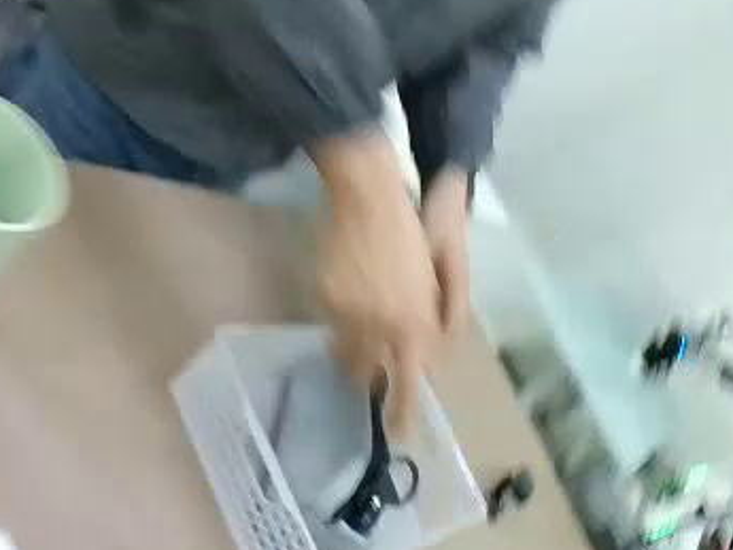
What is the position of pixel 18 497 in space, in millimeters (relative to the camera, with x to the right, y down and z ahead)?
(-215, 132, 426)

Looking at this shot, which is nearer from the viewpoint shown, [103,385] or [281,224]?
[103,385]

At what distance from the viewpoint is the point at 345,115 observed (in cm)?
52.2

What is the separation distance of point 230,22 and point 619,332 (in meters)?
2.339

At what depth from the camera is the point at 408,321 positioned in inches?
21.55

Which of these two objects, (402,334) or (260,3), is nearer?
(260,3)

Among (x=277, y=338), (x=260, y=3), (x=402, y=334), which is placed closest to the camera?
(x=260, y=3)

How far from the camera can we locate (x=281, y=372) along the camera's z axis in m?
0.707

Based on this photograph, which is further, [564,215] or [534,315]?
[564,215]

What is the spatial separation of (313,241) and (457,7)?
0.336 metres

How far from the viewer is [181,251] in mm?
705

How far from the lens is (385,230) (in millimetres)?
546

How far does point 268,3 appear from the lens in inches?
19.50

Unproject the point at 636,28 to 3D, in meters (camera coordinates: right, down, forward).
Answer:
(1.199, -1.132, 3.218)

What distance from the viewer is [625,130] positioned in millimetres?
3603

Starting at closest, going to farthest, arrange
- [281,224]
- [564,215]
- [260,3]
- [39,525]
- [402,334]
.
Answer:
[39,525] < [260,3] < [402,334] < [281,224] < [564,215]

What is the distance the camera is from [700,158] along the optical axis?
340.7cm

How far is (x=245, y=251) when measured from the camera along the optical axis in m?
0.787

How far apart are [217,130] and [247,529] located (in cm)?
40.4

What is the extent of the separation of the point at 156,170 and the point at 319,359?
0.266 meters

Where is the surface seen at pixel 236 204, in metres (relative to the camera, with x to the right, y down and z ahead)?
(-0.140, -0.077, 0.825)

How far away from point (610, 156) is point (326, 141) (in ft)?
11.107

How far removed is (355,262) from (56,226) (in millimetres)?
248
